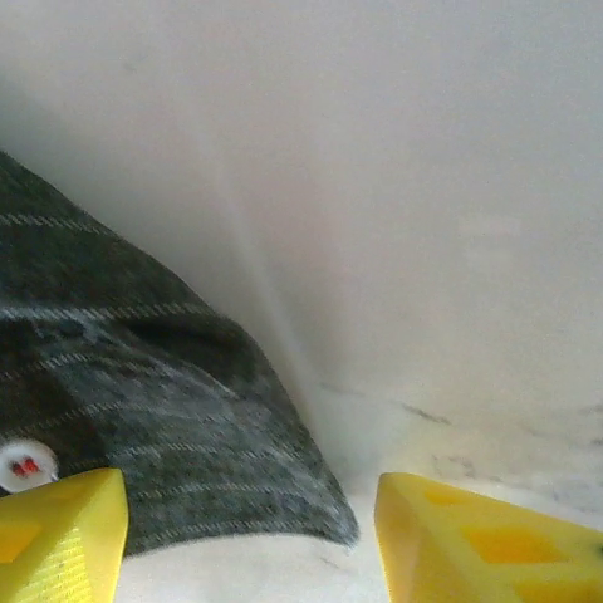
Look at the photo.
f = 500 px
Sorting detections by x ascending, would the white button at pixel 23,465 come after or before an object sitting exactly at the image centre? -> Before
Bucketing x into two bins where bin 0 is the left half, which does the cuff at pixel 122,377 fall in, column 0 or column 1? -> Column 0
In the image, which direction should the white button at pixel 23,465 be nudged to increase its distance from the cuff at pixel 122,377, right or left? -> Left
